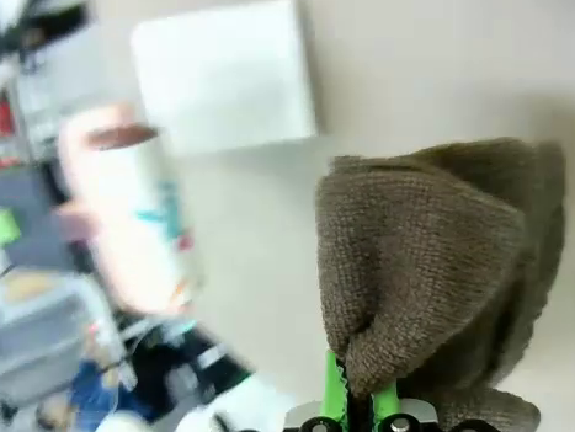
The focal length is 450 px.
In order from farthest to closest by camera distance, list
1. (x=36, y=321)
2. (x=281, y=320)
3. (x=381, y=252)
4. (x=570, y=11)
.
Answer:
(x=36, y=321), (x=281, y=320), (x=570, y=11), (x=381, y=252)

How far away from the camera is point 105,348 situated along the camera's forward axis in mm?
2240

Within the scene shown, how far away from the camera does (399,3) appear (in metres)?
0.245

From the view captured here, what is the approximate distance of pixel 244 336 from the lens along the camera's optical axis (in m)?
0.585

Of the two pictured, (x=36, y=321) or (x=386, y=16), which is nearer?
(x=386, y=16)

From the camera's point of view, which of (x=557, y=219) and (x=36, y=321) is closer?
(x=557, y=219)

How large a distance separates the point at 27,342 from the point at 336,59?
5.263m

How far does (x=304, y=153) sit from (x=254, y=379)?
54.2 cm

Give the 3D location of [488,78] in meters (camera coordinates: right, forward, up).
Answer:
(0.109, 0.221, 0.076)

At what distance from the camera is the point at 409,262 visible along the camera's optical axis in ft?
0.370

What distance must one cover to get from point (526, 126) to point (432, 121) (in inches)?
2.40

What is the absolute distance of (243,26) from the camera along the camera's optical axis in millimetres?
306

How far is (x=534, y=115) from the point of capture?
0.677 feet

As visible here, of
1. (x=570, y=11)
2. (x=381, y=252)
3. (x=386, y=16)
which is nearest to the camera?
(x=381, y=252)

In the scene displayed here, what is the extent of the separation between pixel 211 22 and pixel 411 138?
16.6cm

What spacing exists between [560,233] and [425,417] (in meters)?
0.165

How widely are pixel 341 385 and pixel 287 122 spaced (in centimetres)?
23.8

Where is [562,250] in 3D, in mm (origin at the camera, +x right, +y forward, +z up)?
(151, 215, -16)

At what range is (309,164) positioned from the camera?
36.4 cm

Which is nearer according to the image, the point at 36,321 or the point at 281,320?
the point at 281,320

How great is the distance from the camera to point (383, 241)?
0.119 metres

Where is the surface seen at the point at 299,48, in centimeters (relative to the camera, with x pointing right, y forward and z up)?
(1.0, 31.7, 12.4)

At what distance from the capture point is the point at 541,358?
0.241 m
